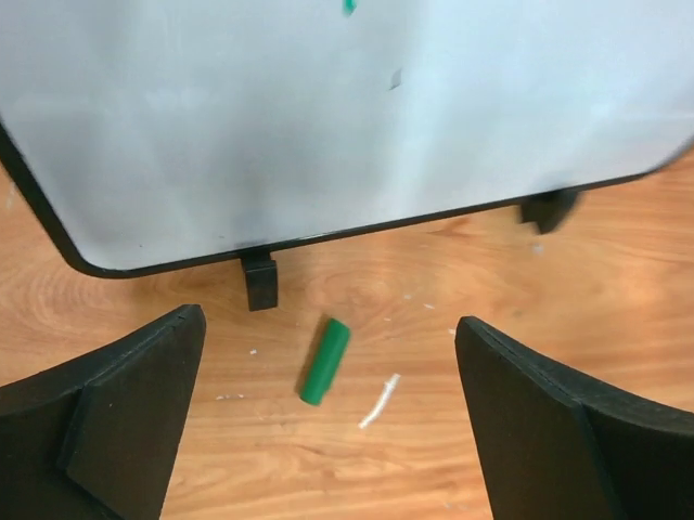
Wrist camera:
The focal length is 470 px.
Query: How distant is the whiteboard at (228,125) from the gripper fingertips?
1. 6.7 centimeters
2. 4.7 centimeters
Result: 1.
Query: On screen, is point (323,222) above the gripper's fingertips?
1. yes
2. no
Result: 1.
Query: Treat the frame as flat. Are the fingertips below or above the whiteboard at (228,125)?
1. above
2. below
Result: 2.
